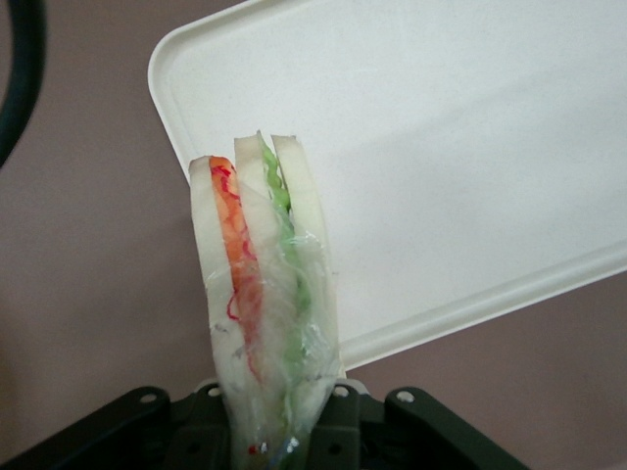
The Euclidean distance from the surface at (179, 169) to the surface at (385, 340) measures 20.1 cm.
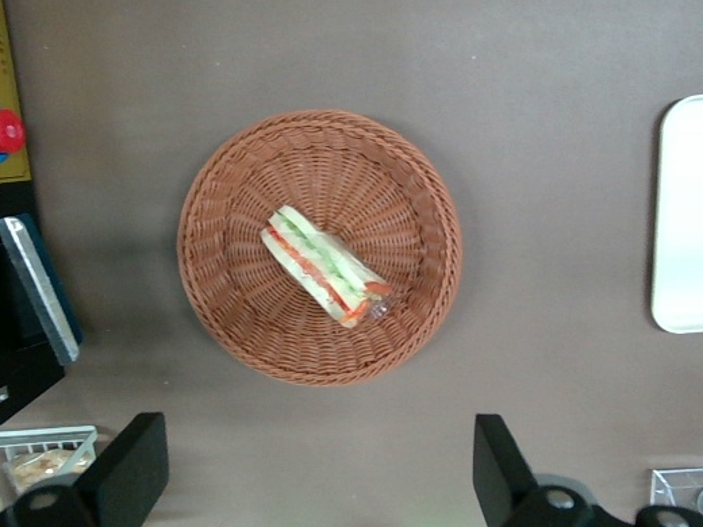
The Euclidean distance from the surface at (135, 508) to the surface at (444, 291) measures 44.2 cm.
